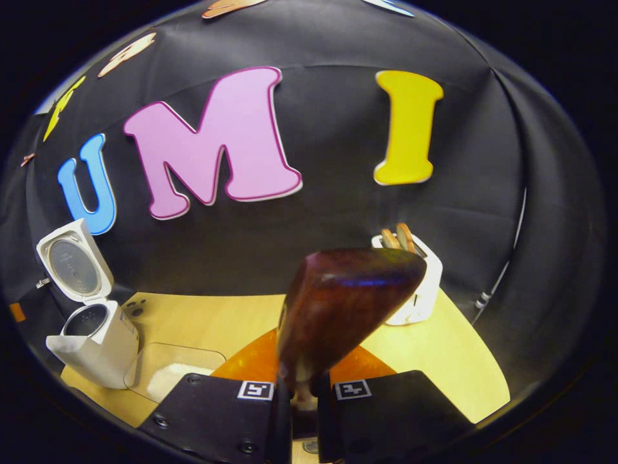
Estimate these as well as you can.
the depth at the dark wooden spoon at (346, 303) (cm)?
~4.7 centimetres
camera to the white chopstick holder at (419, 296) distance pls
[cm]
~34.5 centimetres
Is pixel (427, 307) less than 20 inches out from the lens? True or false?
true
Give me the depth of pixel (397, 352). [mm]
~323 millimetres
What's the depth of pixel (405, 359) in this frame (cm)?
~29.8 centimetres
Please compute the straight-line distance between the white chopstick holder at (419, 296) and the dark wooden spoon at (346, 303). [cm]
~38.2 centimetres
